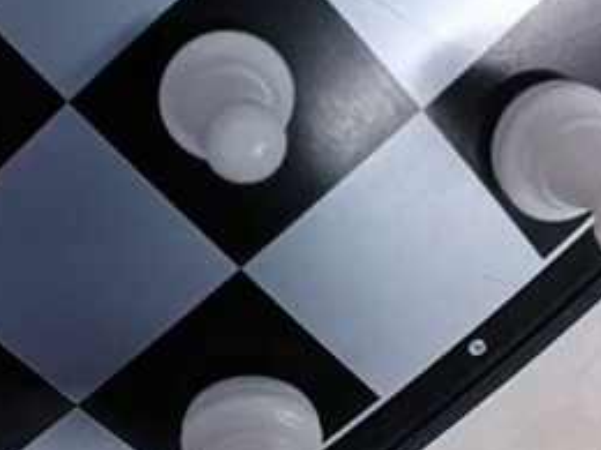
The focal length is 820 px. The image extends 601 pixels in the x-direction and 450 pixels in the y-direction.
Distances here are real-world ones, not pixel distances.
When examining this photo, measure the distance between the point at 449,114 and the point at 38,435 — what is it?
0.242 feet

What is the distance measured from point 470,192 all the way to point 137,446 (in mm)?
60

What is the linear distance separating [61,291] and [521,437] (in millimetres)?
95

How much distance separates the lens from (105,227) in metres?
0.102

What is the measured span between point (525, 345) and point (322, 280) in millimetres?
35

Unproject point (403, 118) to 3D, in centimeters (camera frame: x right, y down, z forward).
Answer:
(1.3, -1.4, 10.4)

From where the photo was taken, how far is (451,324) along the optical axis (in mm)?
118

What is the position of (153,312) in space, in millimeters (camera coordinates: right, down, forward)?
(-20, 12, 109)

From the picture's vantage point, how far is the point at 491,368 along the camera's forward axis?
123 mm

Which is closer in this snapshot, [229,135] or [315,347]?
[229,135]

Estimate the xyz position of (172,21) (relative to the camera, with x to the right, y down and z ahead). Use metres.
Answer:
(-0.015, -0.024, 0.093)

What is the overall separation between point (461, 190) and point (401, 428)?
0.040 meters

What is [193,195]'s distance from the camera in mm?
103

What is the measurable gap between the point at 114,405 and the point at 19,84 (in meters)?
0.048

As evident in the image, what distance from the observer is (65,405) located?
0.112 m

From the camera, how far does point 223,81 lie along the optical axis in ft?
0.292

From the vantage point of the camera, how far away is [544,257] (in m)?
0.117

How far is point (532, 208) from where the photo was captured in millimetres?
106

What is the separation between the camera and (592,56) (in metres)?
0.106

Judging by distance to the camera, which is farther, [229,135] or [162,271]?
[162,271]
